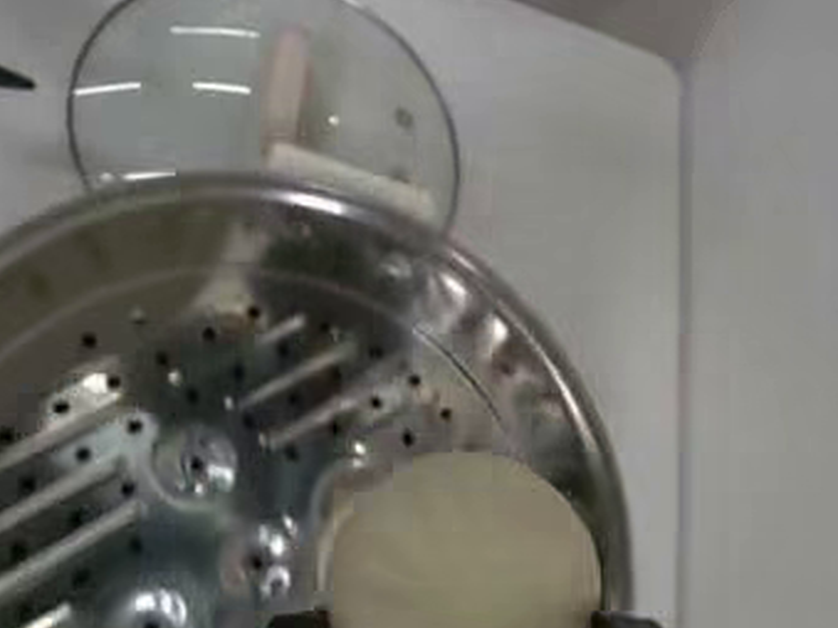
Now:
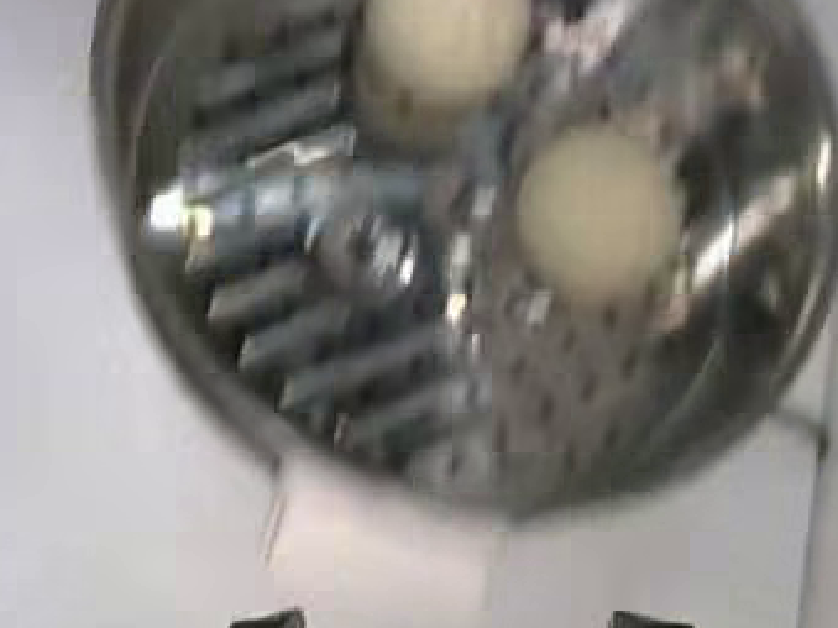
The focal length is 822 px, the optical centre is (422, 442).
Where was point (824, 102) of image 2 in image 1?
[601, 454]
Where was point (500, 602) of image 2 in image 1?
out of view
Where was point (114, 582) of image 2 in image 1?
out of view
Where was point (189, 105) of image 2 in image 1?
out of view
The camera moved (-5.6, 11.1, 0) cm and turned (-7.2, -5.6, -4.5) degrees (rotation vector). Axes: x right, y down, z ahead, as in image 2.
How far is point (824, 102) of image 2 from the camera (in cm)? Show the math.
In image 1: (601, 454)
Lens distortion: small
Without the rotation = (601, 454) rotated by (7.2, 5.6, 4.5) degrees = (691, 367)
Parallax in y = 367 - 102 = 265 px
Pixels from centre = 367 - 442 = -75 px
Depth = (focal length * move down - pixels from centre * move ahead) / parallax = (822 * 11.1 - (-75) * 0) / 265 = (9124.2 - 0) / 265 = 9124.2 / 265 = 34.4 cm
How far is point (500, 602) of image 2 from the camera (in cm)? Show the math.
In image 1: out of view, so can't triangulate
Depth by eye ~ 50.2 cm
